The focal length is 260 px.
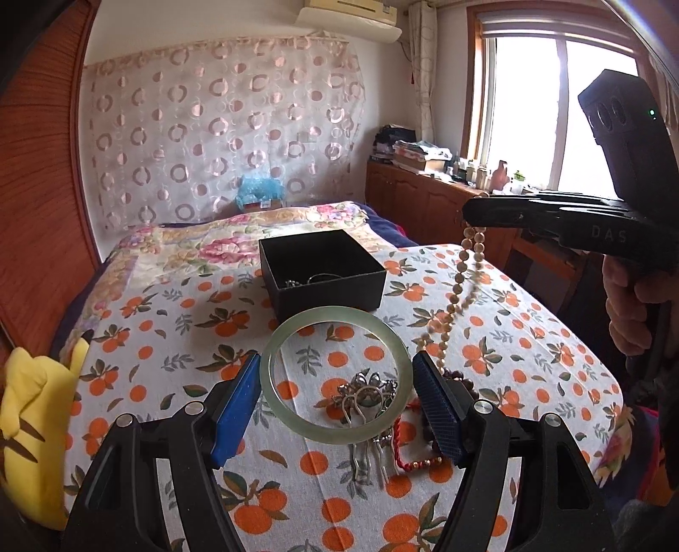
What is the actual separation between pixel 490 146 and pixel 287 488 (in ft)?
7.497

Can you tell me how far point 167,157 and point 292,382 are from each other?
203.6 cm

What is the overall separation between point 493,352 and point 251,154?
81.44 inches

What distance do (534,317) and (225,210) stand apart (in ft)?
6.886

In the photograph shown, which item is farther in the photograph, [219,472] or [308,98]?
[308,98]

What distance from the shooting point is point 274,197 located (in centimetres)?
185.0

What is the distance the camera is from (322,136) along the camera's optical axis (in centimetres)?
187.7

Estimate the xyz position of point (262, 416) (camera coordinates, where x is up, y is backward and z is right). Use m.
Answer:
(-0.108, -0.197, -0.065)

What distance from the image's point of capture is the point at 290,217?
4.440ft

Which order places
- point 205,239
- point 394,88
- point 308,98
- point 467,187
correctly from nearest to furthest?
point 205,239 < point 467,187 < point 308,98 < point 394,88

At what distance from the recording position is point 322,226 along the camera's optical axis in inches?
51.45

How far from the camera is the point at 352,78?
1.666 metres

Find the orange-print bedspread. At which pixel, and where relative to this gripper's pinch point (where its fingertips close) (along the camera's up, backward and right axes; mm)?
(170, 340), offset (-24, -120, -193)

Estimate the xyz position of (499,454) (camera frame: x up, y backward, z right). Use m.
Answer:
(-0.042, -0.047, 0.041)

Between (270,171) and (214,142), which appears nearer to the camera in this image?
(214,142)

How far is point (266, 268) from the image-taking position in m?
0.300

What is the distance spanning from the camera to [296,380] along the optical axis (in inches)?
9.14

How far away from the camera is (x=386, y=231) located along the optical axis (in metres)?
1.298
